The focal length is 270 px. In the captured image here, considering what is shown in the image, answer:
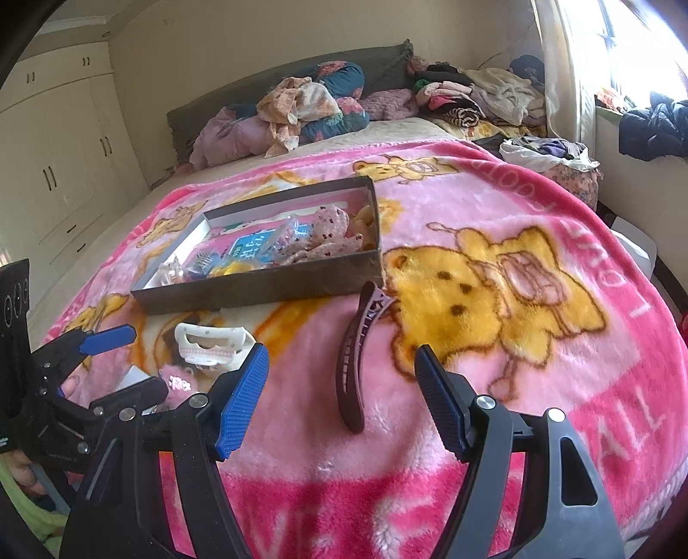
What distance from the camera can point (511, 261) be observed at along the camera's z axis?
0.228 metres

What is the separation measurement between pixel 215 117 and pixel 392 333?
7.254 ft

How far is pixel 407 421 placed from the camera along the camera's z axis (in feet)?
0.448

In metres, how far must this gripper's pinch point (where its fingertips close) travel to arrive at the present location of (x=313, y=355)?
0.068

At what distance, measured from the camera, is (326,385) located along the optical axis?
17.3 cm

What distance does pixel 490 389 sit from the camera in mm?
137

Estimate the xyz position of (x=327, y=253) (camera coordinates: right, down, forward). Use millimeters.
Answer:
(-12, -26, 231)

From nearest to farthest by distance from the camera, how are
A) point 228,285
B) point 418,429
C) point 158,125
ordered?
point 418,429 → point 228,285 → point 158,125

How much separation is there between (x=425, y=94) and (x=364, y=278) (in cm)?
158.8

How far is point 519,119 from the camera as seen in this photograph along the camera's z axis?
1050 mm

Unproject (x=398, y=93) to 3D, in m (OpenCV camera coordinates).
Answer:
(0.367, -1.218, 1.363)

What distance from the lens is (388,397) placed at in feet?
0.504

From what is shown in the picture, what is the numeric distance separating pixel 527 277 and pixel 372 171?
387 mm

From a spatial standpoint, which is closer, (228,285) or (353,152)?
(228,285)

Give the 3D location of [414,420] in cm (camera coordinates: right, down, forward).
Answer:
(4.2, 8.1, 13.5)

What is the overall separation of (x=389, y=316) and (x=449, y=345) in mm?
53

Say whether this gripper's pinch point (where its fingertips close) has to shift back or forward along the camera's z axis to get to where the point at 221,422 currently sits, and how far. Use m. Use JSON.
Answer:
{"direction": "back", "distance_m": 0.061}

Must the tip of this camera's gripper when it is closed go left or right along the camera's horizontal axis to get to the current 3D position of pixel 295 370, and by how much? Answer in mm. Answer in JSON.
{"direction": "left", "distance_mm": 35}

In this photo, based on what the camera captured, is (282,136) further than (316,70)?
No

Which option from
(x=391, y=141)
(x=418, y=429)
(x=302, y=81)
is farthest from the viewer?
(x=302, y=81)

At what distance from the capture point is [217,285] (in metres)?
0.233

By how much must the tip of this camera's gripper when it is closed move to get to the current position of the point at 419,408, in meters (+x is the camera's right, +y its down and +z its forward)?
(0.046, 0.039, 0.012)

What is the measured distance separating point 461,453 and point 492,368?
4.26 inches

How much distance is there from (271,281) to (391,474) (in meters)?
0.177

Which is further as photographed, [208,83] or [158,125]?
[158,125]

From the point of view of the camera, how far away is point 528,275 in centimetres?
20.7

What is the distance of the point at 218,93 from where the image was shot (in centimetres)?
163.1
